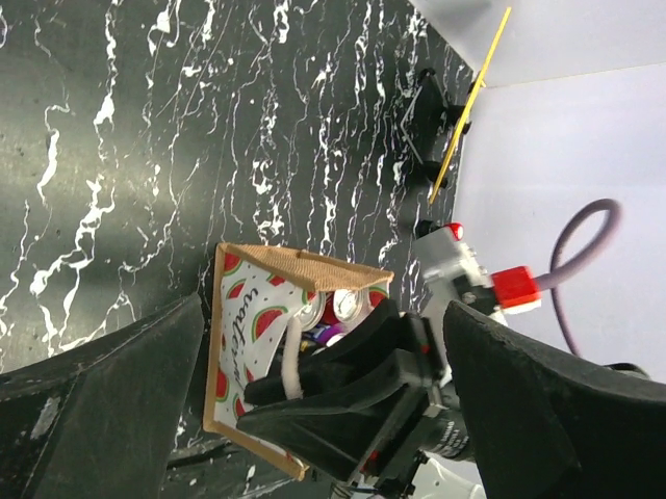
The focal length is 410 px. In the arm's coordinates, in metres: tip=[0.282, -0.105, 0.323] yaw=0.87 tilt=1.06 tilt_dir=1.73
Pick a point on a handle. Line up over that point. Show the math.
Handle: pixel (292, 357)
Going straight down, the gripper lands at: (57, 240)
Offset right in the picture ≈ 0.079 m
Offset up in the picture ≈ -0.072 m
Picture right, in the arm's axes = (cos(yaw), sin(yaw)) = (cos(0.87), sin(0.87)) = (0.645, 0.764)
Picture up, in the arm's axes = (-sin(yaw), cos(yaw)) = (-0.764, 0.645)
Move = offset right × picture right + offset up × picture up = 0.079 × (0.645, 0.764) + (-0.072) × (-0.764, 0.645) = (0.106, 0.014) m
Target = tip + move = (0.282, -0.105) + (0.106, 0.014) = (0.388, -0.091) m
Length of the move = √(0.106² + 0.014²) = 0.107 m
Already lined up (within 0.02 m)? 0.107 ≥ 0.02, so no
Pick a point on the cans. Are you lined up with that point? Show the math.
Cans: pixel (343, 304)
Going straight down, the gripper lands at: (57, 240)
Offset right in the picture ≈ 0.243 m
Offset up in the picture ≈ -0.084 m
Picture right, in the arm's axes = (cos(yaw), sin(yaw)) = (cos(0.87), sin(0.87)) = (0.645, 0.764)
Picture up, in the arm's axes = (-sin(yaw), cos(yaw)) = (-0.764, 0.645)
Move = offset right × picture right + offset up × picture up = 0.243 × (0.645, 0.764) + (-0.084) × (-0.764, 0.645) = (0.221, 0.131) m
Target = tip + move = (0.282, -0.105) + (0.221, 0.131) = (0.503, 0.026) m
Length of the move = √(0.221² + 0.131²) = 0.257 m
Lined up (within 0.02 m)? 0.257 ≥ 0.02, so no
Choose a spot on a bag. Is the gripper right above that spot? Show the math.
Bag: pixel (245, 344)
Going straight down, the gripper lands at: (57, 240)
Offset right in the picture ≈ 0.127 m
Offset up in the picture ≈ -0.107 m
Picture right, in the arm's axes = (cos(yaw), sin(yaw)) = (cos(0.87), sin(0.87)) = (0.645, 0.764)
Picture up, in the arm's axes = (-sin(yaw), cos(yaw)) = (-0.764, 0.645)
Move = offset right × picture right + offset up × picture up = 0.127 × (0.645, 0.764) + (-0.107) × (-0.764, 0.645) = (0.164, 0.028) m
Target = tip + move = (0.282, -0.105) + (0.164, 0.028) = (0.446, -0.077) m
Length of the move = √(0.164² + 0.028²) = 0.166 m
Lined up (within 0.02 m)? 0.166 ≥ 0.02, so no
